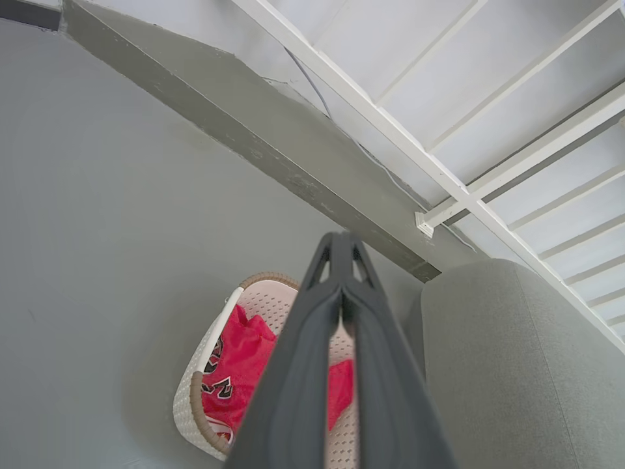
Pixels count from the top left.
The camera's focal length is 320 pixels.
(1) I'm checking: pixel (x=529, y=224) further than 2 m from the camera? (Y/N)
Solution: N
(2) need distance pixel (x=490, y=410) to pixel (x=31, y=443)
Report lengths in m. Answer in a sentence.
Solution: The actual distance between pixel (x=490, y=410) and pixel (x=31, y=443) is close to 0.591 m.
(3) in the picture how much farther away pixel (x=311, y=114) is than pixel (x=74, y=175)
Report lengths in m. Answer in a sentence.
Solution: From the camera, pixel (x=311, y=114) is more distant than pixel (x=74, y=175) by 0.439 m.
(4) Estimate the distance that separates pixel (x=172, y=414) and pixel (x=529, y=224). Report lengths in m. Answer in a sentence.
Solution: The actual distance between pixel (x=172, y=414) and pixel (x=529, y=224) is close to 1.027 m.
